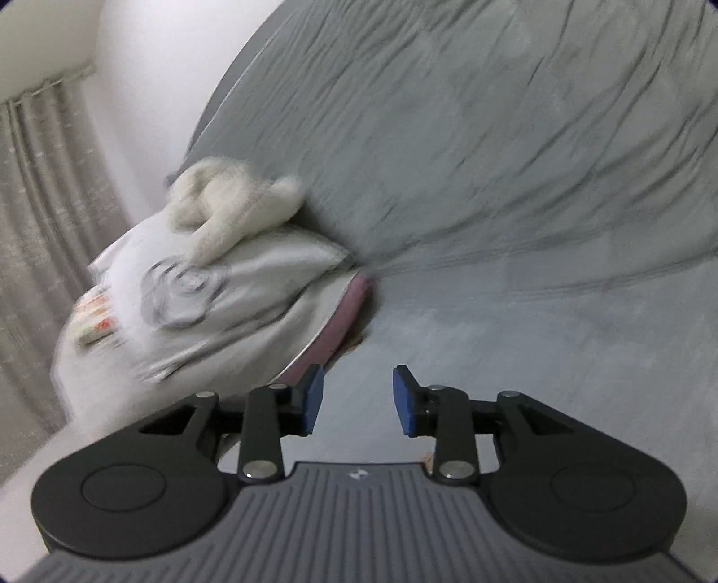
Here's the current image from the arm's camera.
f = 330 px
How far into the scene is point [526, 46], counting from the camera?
Close to 10.6 in.
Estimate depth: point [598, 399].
Approximately 8.8 in.
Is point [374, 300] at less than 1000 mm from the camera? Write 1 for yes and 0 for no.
1
